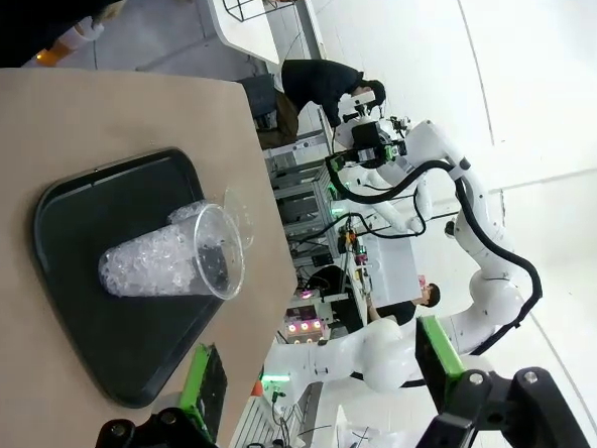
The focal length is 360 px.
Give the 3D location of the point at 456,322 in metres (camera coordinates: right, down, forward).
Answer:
(0.385, 0.238, 0.807)

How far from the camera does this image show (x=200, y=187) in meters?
0.59

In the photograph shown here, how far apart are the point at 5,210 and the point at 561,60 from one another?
4.78 m

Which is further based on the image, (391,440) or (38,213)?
(391,440)

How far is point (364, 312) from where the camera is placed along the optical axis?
278.8 cm

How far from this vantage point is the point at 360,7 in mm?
3469

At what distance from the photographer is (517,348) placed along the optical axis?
10.427 ft

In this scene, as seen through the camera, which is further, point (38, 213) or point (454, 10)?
point (454, 10)

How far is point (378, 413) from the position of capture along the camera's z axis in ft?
10.15

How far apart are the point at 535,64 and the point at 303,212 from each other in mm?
3187

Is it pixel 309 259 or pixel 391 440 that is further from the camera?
pixel 309 259

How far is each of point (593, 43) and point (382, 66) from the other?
2732 millimetres

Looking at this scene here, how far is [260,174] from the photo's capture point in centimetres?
94.5

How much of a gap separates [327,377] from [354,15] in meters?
3.80

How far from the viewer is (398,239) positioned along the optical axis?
2.70m

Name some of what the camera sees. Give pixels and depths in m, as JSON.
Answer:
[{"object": "taller cup", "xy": [174, 260], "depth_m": 0.316}]

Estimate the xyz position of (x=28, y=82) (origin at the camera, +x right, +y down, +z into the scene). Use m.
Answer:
(-0.281, -0.150, 0.284)

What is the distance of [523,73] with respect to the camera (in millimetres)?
3326
